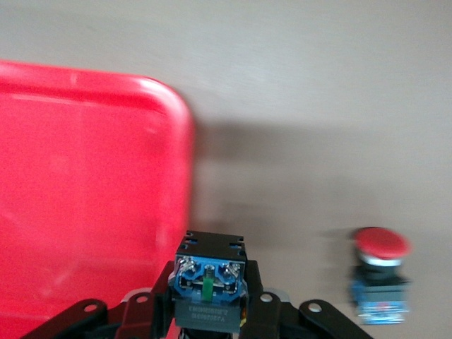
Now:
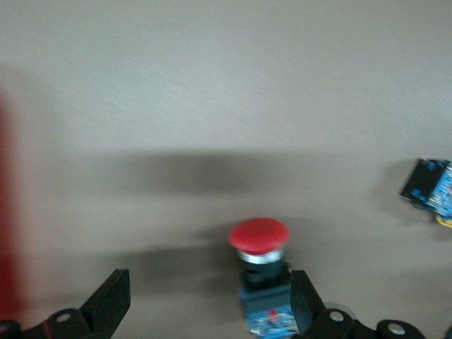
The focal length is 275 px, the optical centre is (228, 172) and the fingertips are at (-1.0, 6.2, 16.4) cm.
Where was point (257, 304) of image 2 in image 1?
[371, 296]
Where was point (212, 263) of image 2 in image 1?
[329, 257]
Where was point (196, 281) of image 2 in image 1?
[314, 268]
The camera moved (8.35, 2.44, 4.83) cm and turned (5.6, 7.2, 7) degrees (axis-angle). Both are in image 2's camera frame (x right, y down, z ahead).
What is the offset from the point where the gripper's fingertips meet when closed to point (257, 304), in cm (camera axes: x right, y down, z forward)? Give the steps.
Same point in image 1: (371, 296)
Lens distortion: small
With the camera's turn undone = (371, 296) rotated by (-5.6, -7.2, -7) degrees = (350, 305)
Parallax in x = 350 − 257 = 93 px
Pixels from centre = 350 − 228 = 122 px
Depth = (focal length × move right − pixels from centre × move ahead) / parallax = (275 × 8.35 − 122 × 4.83) / 93 = (2296.25 − 589.26) / 93 = 1706.99 / 93 = 18.4 cm
Right of the camera = (x − centre x) × depth / focal length = (257 − 228) × 18.4 / 275 = 1.9 cm
Down from the camera = (y − centre y) × depth / focal length = (304 − 172) × 18.4 / 275 = 8.8 cm
From the fingertips = (right, down, depth) − fingertips = (1.9, 8.8, 18.4) − (-1.0, 6.2, 16.4) = (2.9, 2.6, 2.0) cm
Between the fingers? no
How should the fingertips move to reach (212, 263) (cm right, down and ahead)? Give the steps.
Same point in image 1: (329, 257)
Lens distortion: small
With the camera's turn undone = (329, 257) rotated by (-5.6, -7.2, -7) degrees = (305, 272)
Parallax in x = 305 − 212 = 93 px
Pixels from centre = 305 − 228 = 77 px
Depth = (focal length × move right − pixels from centre × move ahead) / parallax = (275 × 8.35 − 77 × 4.83) / 93 = (2296.25 − 371.91) / 93 = 1924.34 / 93 = 20.7 cm
Right of the camera = (x − centre x) × depth / focal length = (212 − 228) × 20.7 / 275 = -1.2 cm
Down from the camera = (y − centre y) × depth / focal length = (263 − 172) × 20.7 / 275 = 6.8 cm
From the fingertips = (right, down, depth) − fingertips = (-1.2, 6.8, 20.7) − (-1.0, 6.2, 16.4) = (-0.2, 0.6, 4.3) cm
Between the fingers? no
